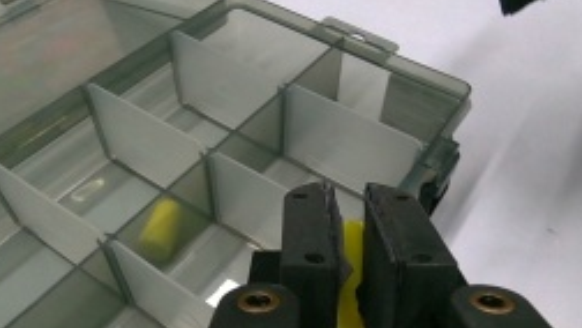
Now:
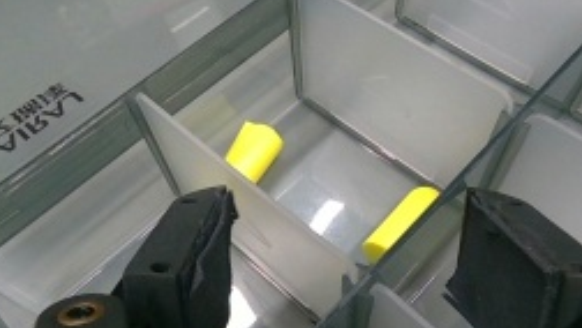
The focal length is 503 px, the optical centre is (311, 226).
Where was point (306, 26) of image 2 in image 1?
[100, 112]
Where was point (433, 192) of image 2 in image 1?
[184, 208]
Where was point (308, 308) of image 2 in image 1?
[104, 285]
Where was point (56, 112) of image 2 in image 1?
out of view
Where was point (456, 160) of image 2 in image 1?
[197, 188]
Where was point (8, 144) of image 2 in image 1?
out of view
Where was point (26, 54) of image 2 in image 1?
out of view
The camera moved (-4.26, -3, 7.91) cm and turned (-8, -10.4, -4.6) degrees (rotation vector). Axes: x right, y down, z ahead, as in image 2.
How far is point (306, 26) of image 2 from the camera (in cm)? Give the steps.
Match in image 1: (100, 112)
Lens distortion: small
With the camera's turn undone = (100, 112) rotated by (8, 10.4, 4.6) degrees = (206, 31)
Disparity in x = 206 - 306 = -100 px
Pixels from centre = 206 - 311 = -105 px
Depth = (focal length * move right - pixels from centre * move ahead) / disparity = (503 * (-4.26) - (-105) * 7.91) / (-100) = (-2142.78 - (-830.55)) / (-100) = -1312.23 / (-100) = 13.1 cm
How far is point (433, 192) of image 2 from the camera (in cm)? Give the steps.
Match in image 1: (184, 208)
Lens distortion: small
With the camera's turn undone = (184, 208) rotated by (8, 10.4, 4.6) degrees = (281, 132)
Disparity in x = 281 - 433 = -152 px
Pixels from centre = 281 - 311 = -30 px
Depth = (focal length * move right - pixels from centre * move ahead) / disparity = (503 * (-4.26) - (-30) * 7.91) / (-152) = (-2142.78 - (-237.3)) / (-152) = -1905.48 / (-152) = 12.5 cm
